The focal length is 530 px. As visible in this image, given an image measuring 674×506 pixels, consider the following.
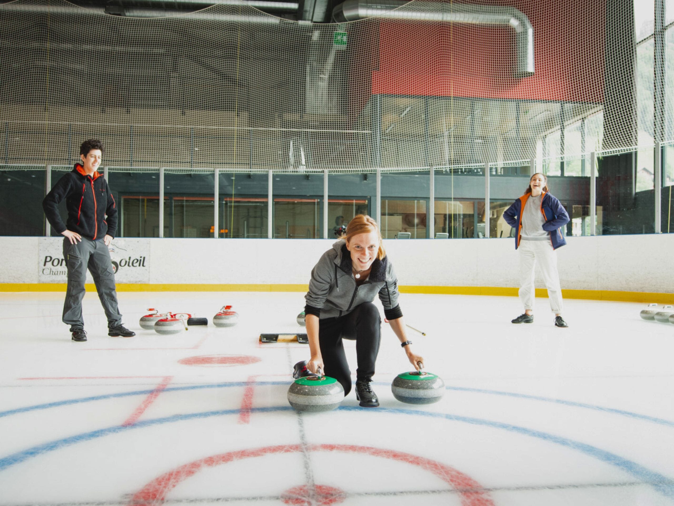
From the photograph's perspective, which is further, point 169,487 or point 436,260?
point 436,260

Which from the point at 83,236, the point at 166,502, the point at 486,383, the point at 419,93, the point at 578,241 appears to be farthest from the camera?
the point at 419,93

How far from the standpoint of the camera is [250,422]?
1704 mm

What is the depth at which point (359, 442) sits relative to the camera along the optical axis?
1.51m

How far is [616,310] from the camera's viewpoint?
223 inches

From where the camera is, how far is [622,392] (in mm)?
2141

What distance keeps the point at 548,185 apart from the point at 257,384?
6.67m

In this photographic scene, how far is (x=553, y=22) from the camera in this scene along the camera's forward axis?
7.81 metres

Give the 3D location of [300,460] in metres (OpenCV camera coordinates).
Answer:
(-0.09, 0.54, 1.36)

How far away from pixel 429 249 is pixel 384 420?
7.00m

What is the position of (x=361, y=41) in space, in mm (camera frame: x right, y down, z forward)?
(425, -3685, 9195)

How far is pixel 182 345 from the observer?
3340 millimetres

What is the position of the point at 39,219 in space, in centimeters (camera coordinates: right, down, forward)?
(-492, -55, 870)

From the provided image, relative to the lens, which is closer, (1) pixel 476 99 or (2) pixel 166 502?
(2) pixel 166 502

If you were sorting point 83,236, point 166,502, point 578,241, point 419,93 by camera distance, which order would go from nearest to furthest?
point 166,502 < point 83,236 < point 578,241 < point 419,93

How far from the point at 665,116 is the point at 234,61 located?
22.1 feet

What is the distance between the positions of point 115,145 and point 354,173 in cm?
426

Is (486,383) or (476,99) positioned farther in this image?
(476,99)

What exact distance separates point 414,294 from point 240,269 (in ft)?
9.60

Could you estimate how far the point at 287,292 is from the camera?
28.9 ft

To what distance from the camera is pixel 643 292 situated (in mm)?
6629

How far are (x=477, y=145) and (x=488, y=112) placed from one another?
51 centimetres

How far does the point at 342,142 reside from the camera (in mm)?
8953
